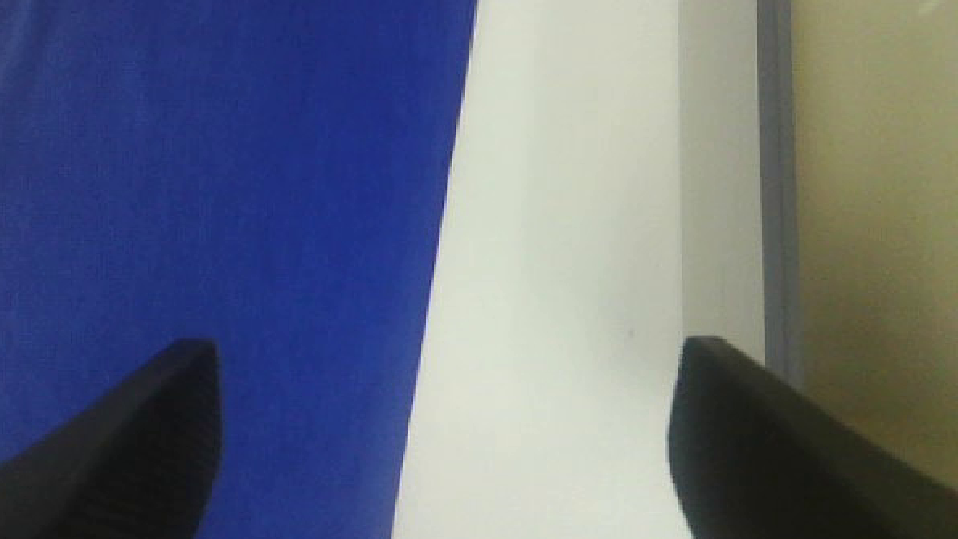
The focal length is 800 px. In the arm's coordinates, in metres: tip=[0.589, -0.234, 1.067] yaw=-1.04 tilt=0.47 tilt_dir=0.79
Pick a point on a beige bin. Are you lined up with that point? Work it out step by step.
Beige bin: pixel (862, 152)
Going straight down, the gripper lands at: (505, 295)
Error right in the picture ≈ 0.193 m
Error up in the picture ≈ 0.079 m
Picture right, in the arm's axes = (cos(yaw), sin(yaw)) = (cos(-1.04), sin(-1.04)) = (0.506, -0.862)
Picture up, in the arm's axes = (-sin(yaw), cos(yaw)) = (0.862, 0.506)
Move = error right × picture right + error up × picture up = 0.193 × (0.506, -0.862) + 0.079 × (0.862, 0.506) = (0.166, -0.126) m
Goal = tip + move = (0.589, -0.234) + (0.166, -0.126) = (0.755, -0.360) m
Length of the move = √(0.166² + (-0.126)²) = 0.208 m
Lined up (within 0.02 m)? 0.208 ≥ 0.02, so no
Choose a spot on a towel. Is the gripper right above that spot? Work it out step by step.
Towel: pixel (204, 152)
Going straight down, the gripper lands at: (505, 295)
Error right in the picture ≈ -0.175 m
Error up in the picture ≈ 0.081 m
Picture right, in the arm's axes = (cos(yaw), sin(yaw)) = (cos(-1.04), sin(-1.04)) = (0.506, -0.862)
Picture up, in the arm's axes = (-sin(yaw), cos(yaw)) = (0.862, 0.506)
Move = error right × picture right + error up × picture up = -0.175 × (0.506, -0.862) + 0.081 × (0.862, 0.506) = (-0.019, 0.192) m
Goal = tip + move = (0.589, -0.234) + (-0.019, 0.192) = (0.570, -0.042) m
Length of the move = √((-0.019)² + 0.192²) = 0.193 m
Lined up (within 0.02 m)? 0.193 ≥ 0.02, so no
